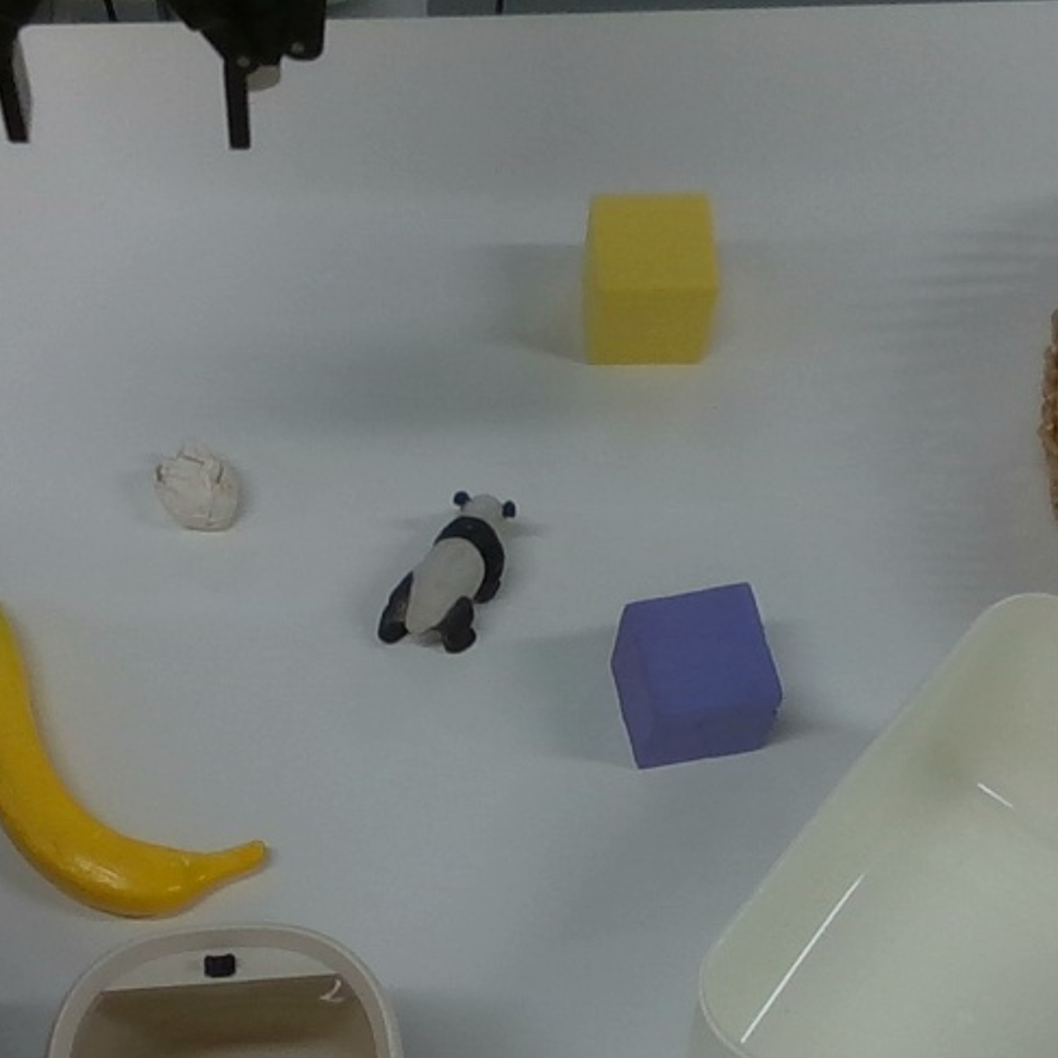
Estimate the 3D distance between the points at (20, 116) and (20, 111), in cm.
0.1
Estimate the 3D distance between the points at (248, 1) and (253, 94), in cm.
3.1
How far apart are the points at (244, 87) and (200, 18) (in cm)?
4.3
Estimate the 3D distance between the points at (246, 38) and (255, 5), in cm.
1.6
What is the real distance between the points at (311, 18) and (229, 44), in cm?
2.9
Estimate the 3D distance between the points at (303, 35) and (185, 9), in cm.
3.9
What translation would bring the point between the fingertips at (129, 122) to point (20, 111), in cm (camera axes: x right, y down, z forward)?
-3.5, 0.1, -1.3
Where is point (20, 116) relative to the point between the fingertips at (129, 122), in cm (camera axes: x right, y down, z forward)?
-3.5, 0.2, -1.3
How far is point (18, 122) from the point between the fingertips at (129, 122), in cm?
3.8
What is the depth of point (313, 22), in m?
0.616
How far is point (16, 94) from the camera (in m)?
0.651
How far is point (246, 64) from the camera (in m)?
0.631
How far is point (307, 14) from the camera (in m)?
0.612
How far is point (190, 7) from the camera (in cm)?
60.3
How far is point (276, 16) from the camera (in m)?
0.626
